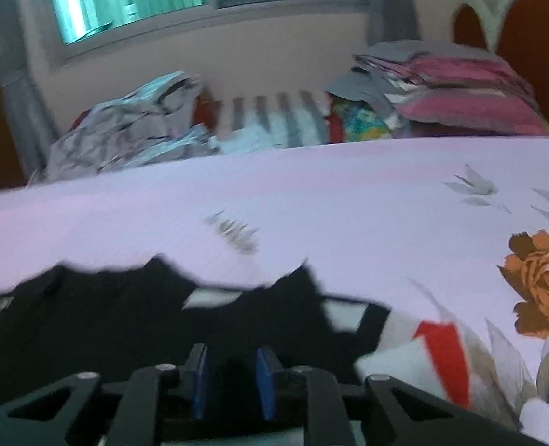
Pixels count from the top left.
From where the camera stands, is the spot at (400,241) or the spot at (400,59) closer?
the spot at (400,241)
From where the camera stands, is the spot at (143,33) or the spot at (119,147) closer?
the spot at (119,147)
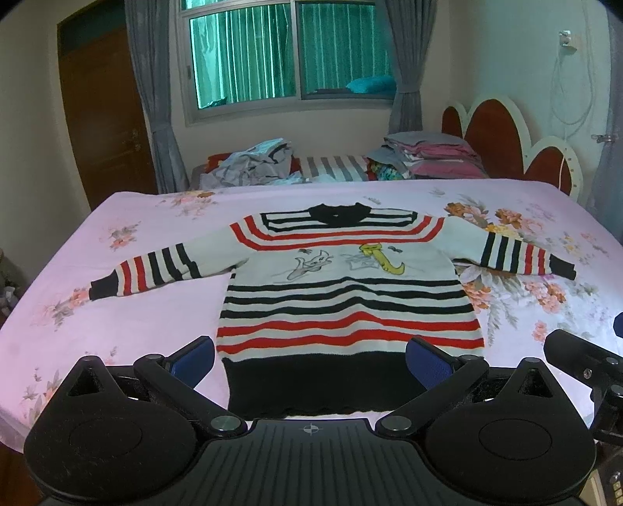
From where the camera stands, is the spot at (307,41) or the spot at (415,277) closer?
the spot at (415,277)
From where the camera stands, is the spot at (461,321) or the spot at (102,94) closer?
the spot at (461,321)
